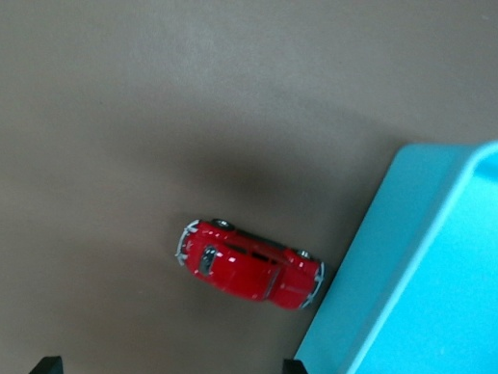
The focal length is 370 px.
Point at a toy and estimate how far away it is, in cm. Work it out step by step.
Pixel: (249, 263)
Edge pixels: (179, 239), (317, 292)
Size in the image = sqrt((317 - 179)^2 + (292 - 239)^2) = 148 px
Actual size: about 11.6 cm
Distance = focal length * actual size / size in the image = 370 * 11.6 / 148 = 29.0 cm
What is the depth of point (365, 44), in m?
0.245
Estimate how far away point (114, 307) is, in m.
0.331
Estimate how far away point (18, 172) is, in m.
0.296
